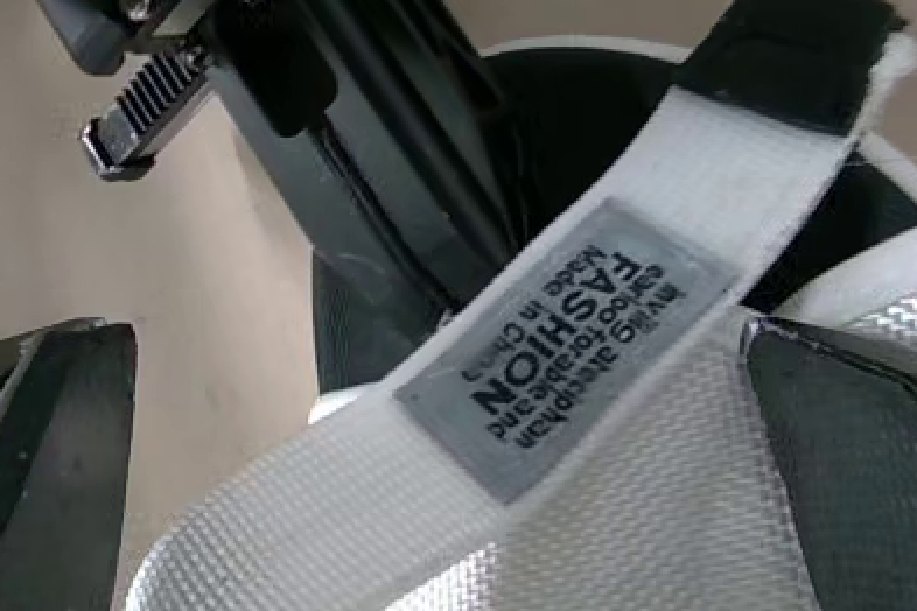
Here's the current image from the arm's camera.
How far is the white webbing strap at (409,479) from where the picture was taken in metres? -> Roughly 0.091 metres.
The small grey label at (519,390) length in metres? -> I make the small grey label at (519,390) about 0.034 metres.
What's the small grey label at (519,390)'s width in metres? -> Looks like 0.015 metres.
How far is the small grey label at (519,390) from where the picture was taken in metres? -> Approximately 0.095 metres.
